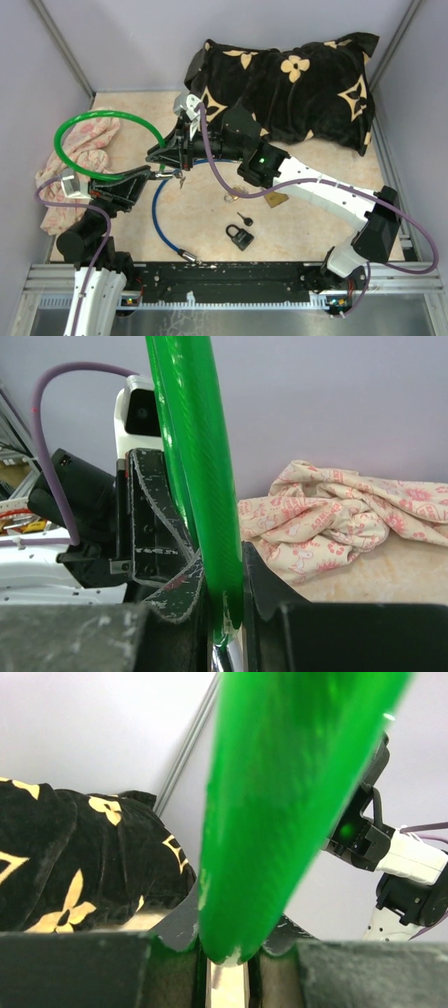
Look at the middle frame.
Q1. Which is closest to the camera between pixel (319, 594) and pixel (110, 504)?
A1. Pixel (110, 504).

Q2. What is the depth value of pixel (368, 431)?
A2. ~23.6 inches.

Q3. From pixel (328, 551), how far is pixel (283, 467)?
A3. ~8.6 inches.

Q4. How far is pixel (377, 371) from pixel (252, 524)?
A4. ~14.5 inches.

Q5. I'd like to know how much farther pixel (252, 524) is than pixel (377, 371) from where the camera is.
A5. ~4.5 inches.

